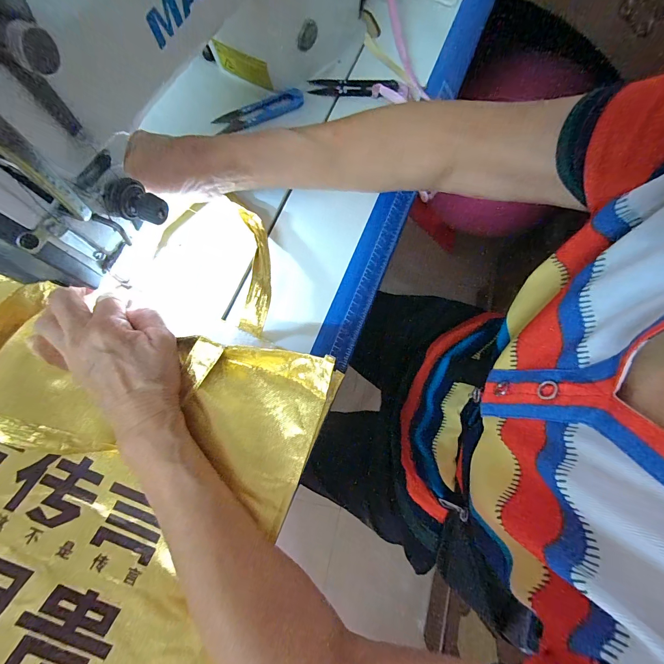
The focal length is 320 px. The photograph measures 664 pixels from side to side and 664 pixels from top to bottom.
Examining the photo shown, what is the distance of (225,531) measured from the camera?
0.211m

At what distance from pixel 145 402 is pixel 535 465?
10.91 inches

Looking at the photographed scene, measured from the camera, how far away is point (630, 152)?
20.0 centimetres

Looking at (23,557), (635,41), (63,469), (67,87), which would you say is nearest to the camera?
(67,87)

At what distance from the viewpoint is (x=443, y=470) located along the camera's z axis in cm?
33.7

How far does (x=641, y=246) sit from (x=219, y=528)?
321mm

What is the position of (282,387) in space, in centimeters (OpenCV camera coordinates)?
(-4.4, 4.9, 28.2)

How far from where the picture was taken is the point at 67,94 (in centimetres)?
14.4

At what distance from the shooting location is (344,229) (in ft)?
1.096

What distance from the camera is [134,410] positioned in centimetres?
23.5

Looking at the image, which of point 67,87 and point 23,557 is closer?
point 67,87

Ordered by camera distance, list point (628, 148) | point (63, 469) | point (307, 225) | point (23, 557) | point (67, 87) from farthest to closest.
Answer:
point (307, 225) → point (63, 469) → point (23, 557) → point (628, 148) → point (67, 87)

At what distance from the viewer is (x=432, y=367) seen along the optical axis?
0.403 metres

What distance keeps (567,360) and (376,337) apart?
13.68 inches

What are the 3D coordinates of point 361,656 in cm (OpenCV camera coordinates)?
(1.7, 18.6, 18.3)

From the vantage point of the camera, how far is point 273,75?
1.104 ft

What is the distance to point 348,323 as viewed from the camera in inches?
12.78

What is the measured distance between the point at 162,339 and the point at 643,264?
333 millimetres

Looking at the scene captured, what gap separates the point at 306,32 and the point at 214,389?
13.74 inches

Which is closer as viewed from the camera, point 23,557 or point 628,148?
point 628,148

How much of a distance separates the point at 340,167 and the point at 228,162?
0.096 metres

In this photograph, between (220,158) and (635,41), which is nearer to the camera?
(220,158)

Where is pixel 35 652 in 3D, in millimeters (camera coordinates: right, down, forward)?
(-182, 197, 196)
